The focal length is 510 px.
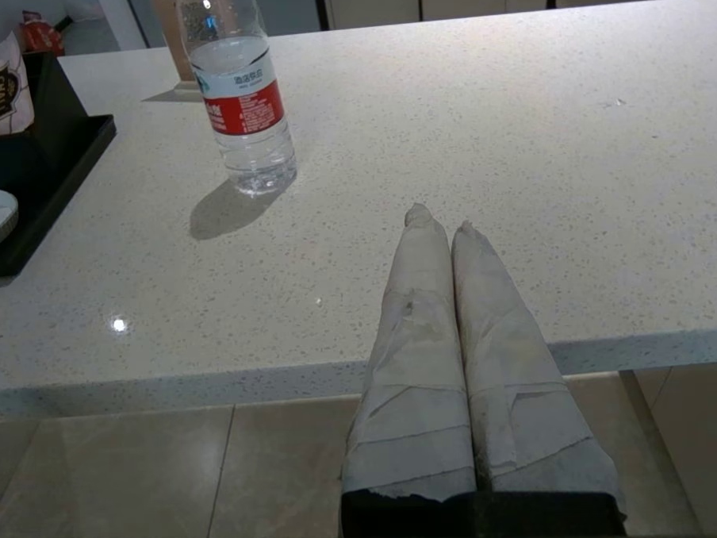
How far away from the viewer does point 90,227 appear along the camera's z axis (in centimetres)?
47.8

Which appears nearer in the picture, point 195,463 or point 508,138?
point 508,138

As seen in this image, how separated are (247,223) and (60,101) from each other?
254 mm

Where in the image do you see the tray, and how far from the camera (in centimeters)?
(54,170), 50.9 centimeters

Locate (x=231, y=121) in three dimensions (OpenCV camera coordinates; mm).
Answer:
(-102, -121, 432)

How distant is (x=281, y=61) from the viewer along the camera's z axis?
2.285ft

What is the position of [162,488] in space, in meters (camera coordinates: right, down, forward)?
(-0.458, 0.518, 1.235)

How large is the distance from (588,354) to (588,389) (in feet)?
3.343

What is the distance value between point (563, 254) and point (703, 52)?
1.336ft

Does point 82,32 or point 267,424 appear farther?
point 82,32

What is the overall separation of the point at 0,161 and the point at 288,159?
26.3cm

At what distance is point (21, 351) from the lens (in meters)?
0.379

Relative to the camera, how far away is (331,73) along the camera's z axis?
649 mm

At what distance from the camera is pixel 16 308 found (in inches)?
16.24

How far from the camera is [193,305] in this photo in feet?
1.268

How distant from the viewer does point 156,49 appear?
30.71 inches

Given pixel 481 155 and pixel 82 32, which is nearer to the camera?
pixel 481 155

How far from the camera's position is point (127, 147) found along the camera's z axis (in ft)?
1.901
